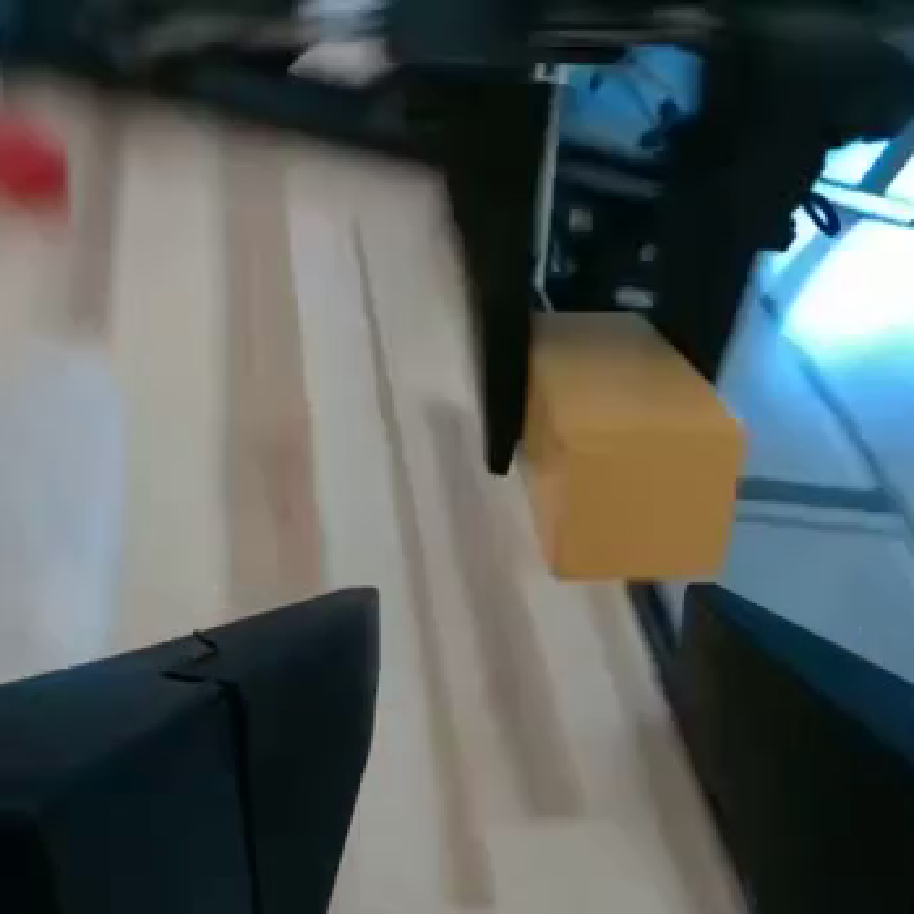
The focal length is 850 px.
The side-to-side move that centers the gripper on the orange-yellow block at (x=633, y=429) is 1.9 cm right.
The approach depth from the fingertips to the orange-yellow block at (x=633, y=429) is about 3.3 cm.
